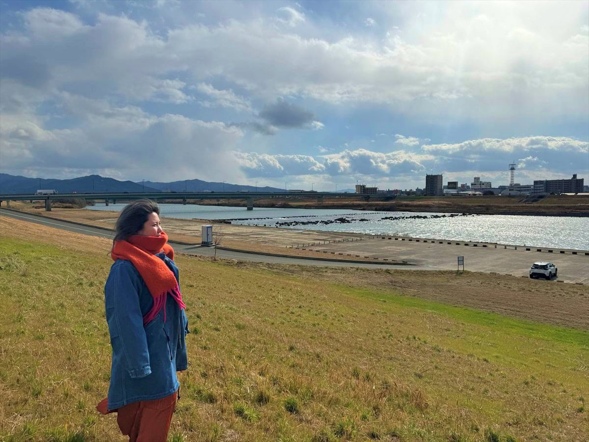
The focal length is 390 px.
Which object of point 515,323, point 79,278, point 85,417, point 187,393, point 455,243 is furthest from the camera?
point 455,243

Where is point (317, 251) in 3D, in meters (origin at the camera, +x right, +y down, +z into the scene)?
(2.85, 3.83, 49.09)

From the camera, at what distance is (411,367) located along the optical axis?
9.94 metres

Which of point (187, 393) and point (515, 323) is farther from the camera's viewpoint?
point (515, 323)

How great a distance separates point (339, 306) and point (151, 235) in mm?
15038

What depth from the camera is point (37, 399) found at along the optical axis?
187 inches

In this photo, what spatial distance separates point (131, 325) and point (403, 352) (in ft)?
31.7

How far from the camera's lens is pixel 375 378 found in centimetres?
788

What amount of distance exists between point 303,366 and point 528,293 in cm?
2581

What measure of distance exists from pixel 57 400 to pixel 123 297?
9.06 ft

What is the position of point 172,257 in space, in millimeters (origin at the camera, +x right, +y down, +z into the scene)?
(-1216, 363, 3906)

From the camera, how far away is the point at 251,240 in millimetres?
63625

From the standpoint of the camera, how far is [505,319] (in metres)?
20.1

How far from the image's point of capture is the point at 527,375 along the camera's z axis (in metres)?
10.7

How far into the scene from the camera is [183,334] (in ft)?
12.5

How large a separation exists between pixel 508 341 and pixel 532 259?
3891 cm

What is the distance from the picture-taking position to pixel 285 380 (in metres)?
6.45

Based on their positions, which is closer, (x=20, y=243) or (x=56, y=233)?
(x=20, y=243)

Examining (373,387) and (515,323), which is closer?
(373,387)

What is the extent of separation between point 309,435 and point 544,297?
27.3 metres

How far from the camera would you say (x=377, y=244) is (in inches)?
2389

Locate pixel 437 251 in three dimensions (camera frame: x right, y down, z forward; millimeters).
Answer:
(19645, 4159, 54219)

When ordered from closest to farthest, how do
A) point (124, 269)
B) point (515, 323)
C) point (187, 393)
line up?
point (124, 269)
point (187, 393)
point (515, 323)
